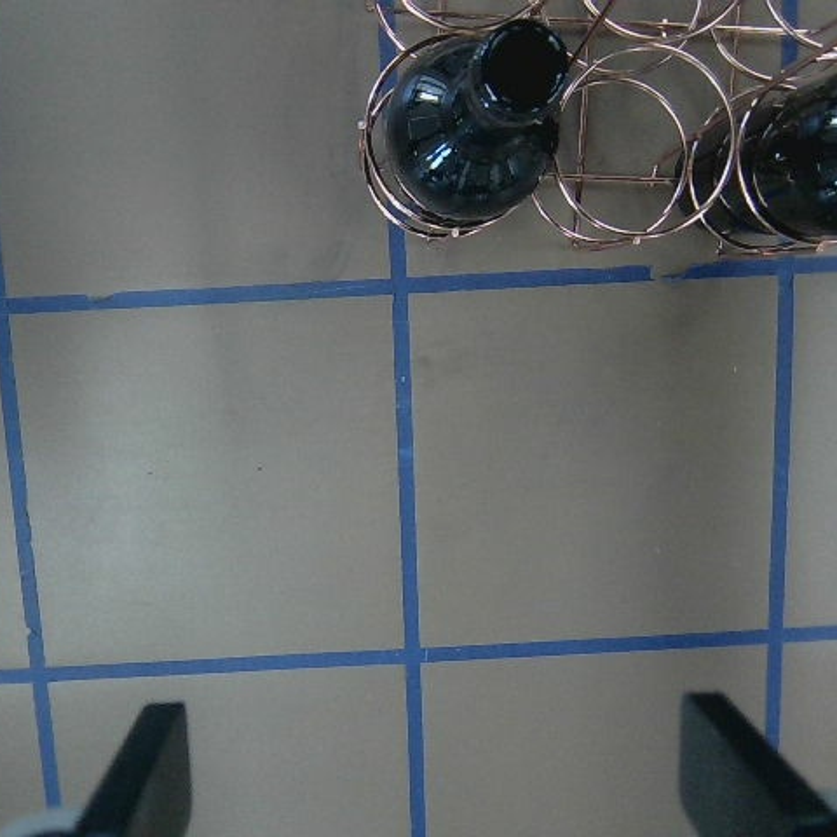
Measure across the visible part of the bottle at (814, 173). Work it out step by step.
Physical span ~ 6.7 cm
Opposite edges: (814, 84), (814, 241)
Span in the image = 241 - 84 = 157 px
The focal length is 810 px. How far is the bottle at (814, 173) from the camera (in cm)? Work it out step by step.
Distance = focal length * physical span / span in the image = 810 * 6.7 / 157 = 34.6 cm
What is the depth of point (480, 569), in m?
0.52
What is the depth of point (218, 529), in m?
0.51
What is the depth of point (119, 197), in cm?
48.0
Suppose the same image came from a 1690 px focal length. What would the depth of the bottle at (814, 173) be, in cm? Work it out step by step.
Distance = focal length * physical span / span in the image = 1690 * 6.7 / 157 = 72.1 cm
